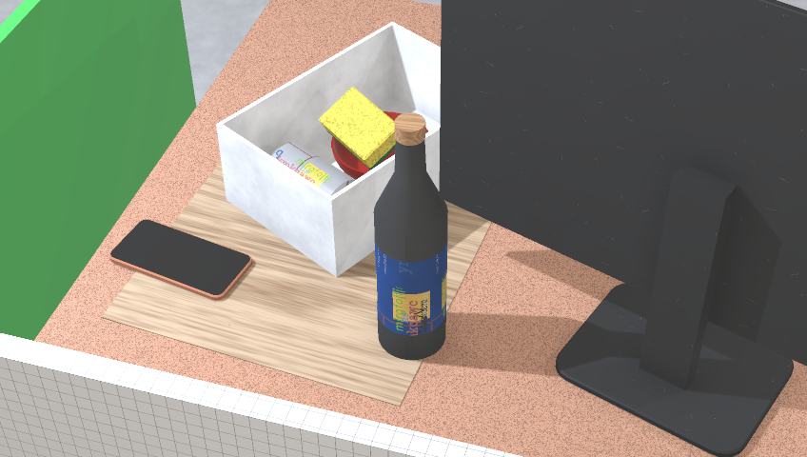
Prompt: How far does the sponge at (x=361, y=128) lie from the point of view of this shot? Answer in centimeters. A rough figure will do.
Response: 158

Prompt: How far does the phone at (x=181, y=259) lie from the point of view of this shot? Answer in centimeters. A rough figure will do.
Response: 152

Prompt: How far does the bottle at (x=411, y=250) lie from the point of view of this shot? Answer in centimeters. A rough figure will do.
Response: 130

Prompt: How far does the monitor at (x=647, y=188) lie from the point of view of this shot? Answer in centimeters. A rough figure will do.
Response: 127

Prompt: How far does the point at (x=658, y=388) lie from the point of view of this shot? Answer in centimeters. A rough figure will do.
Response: 136

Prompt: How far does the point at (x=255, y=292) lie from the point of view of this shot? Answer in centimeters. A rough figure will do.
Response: 149

